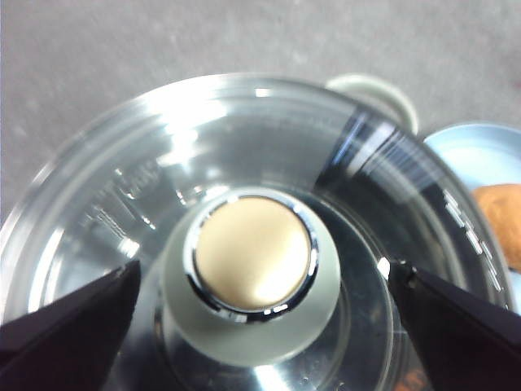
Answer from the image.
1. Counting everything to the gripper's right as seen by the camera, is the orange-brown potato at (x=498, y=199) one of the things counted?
yes
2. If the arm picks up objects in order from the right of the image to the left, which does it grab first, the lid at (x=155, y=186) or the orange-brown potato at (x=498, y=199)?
the orange-brown potato
